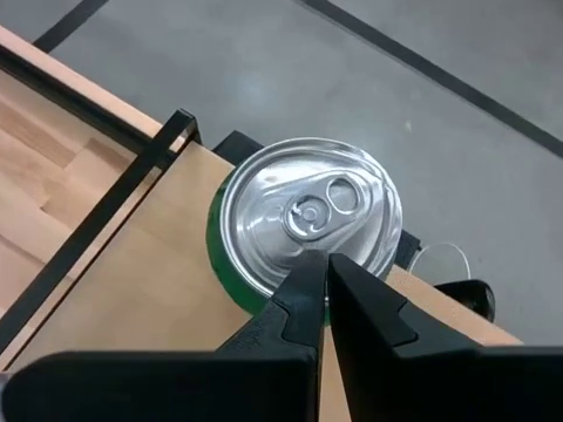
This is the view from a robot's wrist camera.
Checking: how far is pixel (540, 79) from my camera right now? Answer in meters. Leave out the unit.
1.52
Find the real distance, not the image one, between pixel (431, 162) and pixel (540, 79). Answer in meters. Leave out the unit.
0.66
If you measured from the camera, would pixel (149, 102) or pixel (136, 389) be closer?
pixel (136, 389)
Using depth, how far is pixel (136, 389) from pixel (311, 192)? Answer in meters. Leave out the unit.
0.08
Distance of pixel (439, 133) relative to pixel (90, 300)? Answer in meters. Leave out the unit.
1.43
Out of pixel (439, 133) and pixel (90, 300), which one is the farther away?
pixel (439, 133)
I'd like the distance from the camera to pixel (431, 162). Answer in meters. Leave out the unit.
1.38
